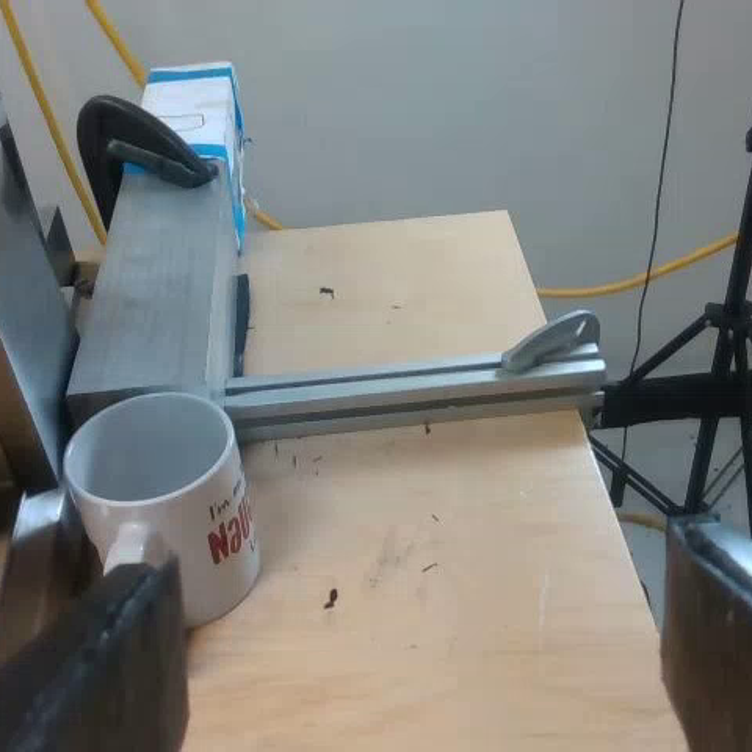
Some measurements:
Q1. Is the mug's width bigger than 3cm? Yes or no?
A1. Yes.

Q2. Find the depth of the mug. Give it in cm. A rough figure will do.
A2. 51cm from the camera.

Q3. How much does the mug measure along its longest side in cm? A rough figure will do.
A3. About 12cm, I think.

